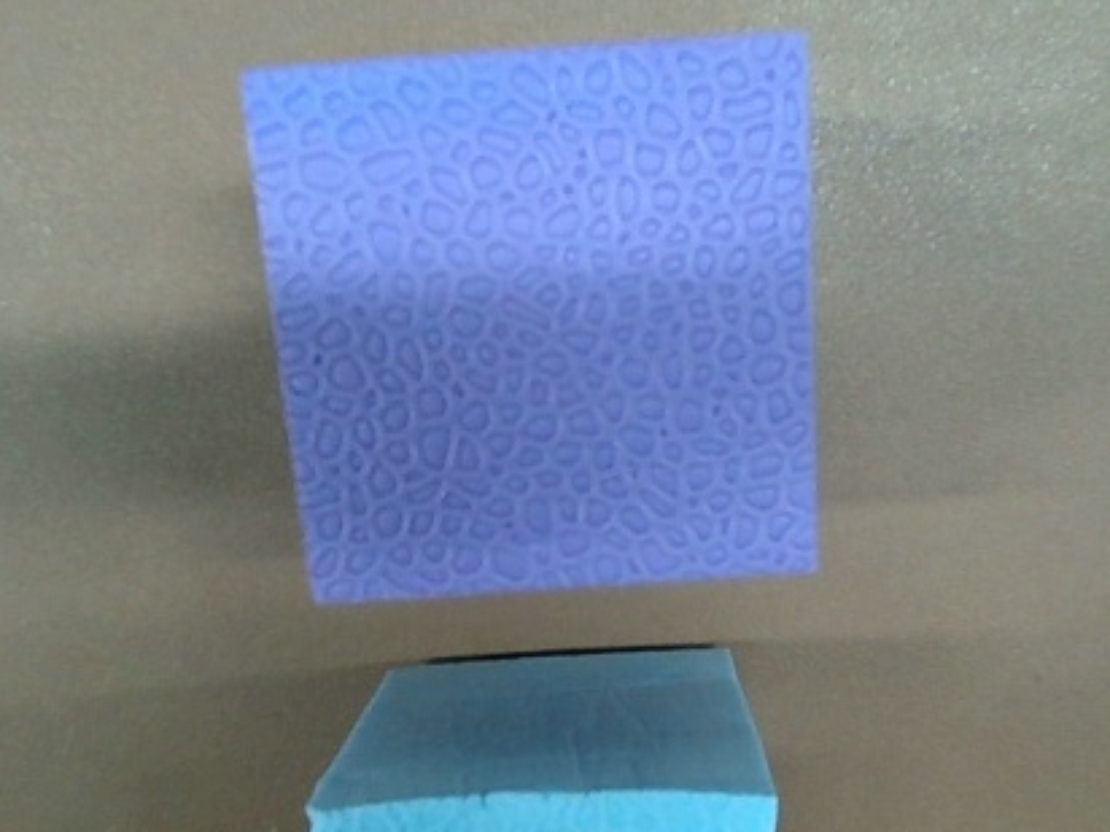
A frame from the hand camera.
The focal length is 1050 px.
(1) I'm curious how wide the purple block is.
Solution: 5.6 cm
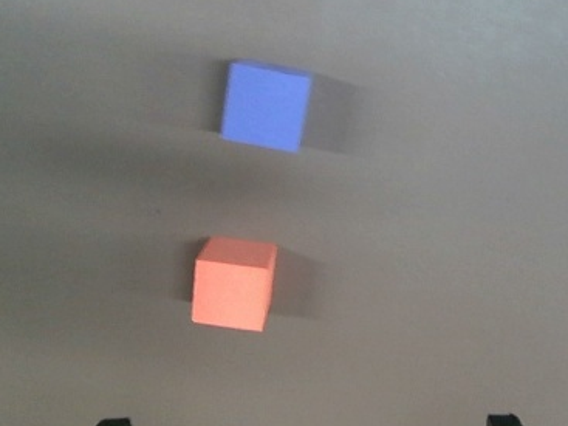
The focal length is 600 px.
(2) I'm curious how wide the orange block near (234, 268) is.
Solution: 6.6 cm
